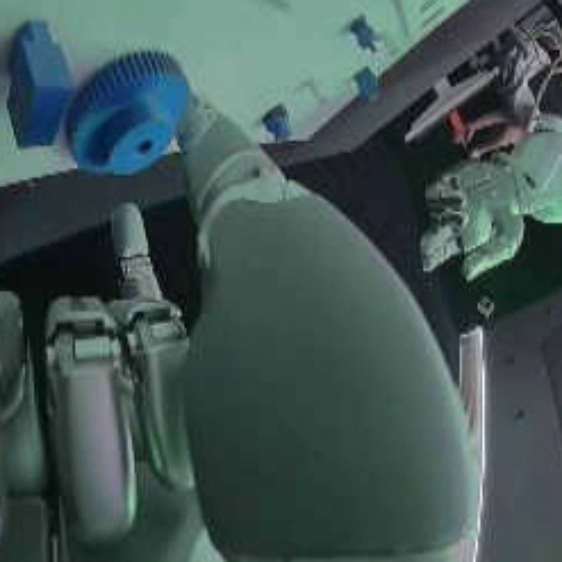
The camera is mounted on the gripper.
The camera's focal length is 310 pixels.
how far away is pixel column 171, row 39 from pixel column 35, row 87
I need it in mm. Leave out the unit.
70

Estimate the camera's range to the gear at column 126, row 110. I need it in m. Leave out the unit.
0.103

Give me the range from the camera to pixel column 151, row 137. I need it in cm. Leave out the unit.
11.8

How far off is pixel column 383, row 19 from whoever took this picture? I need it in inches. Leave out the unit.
8.0

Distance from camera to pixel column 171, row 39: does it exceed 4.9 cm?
yes

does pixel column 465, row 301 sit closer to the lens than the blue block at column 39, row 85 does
no

